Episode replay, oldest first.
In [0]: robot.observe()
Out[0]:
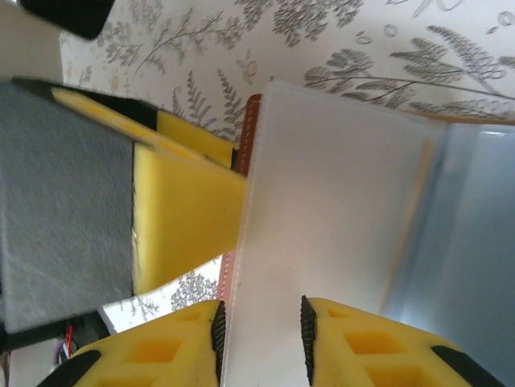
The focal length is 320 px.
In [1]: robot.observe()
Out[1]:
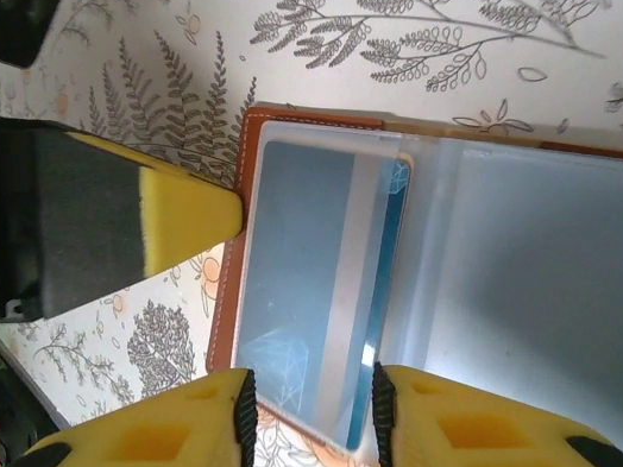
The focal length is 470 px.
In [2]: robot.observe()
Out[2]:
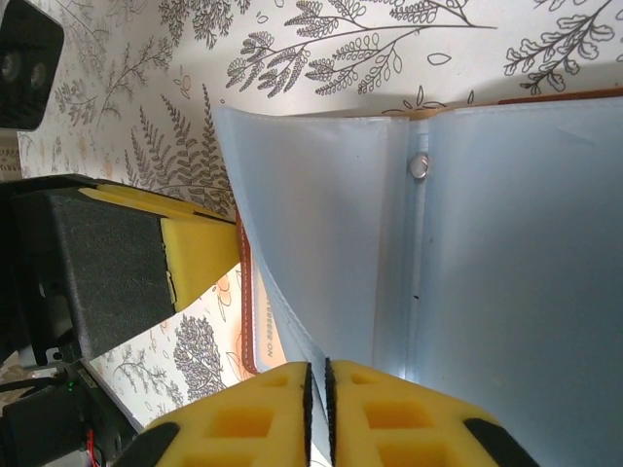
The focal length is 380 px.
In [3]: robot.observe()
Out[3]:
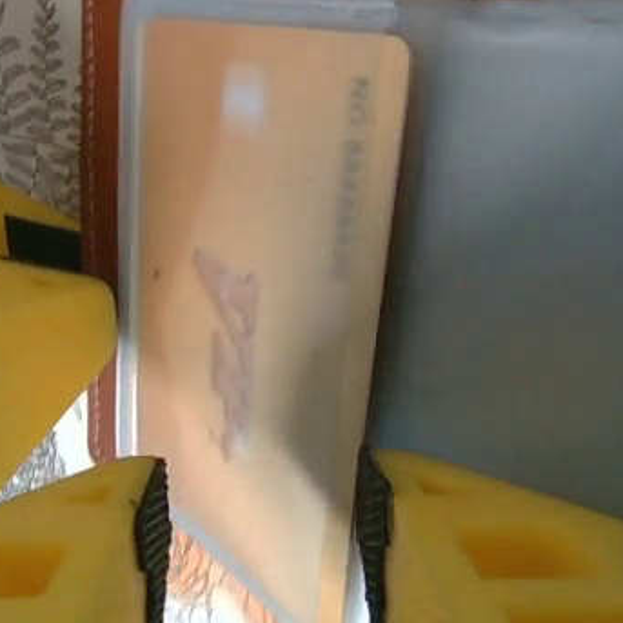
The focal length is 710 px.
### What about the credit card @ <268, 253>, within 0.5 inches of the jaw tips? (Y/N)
N.

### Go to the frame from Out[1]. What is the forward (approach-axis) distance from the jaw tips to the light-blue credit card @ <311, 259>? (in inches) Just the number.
2.1

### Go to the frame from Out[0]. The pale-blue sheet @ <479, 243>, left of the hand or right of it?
right

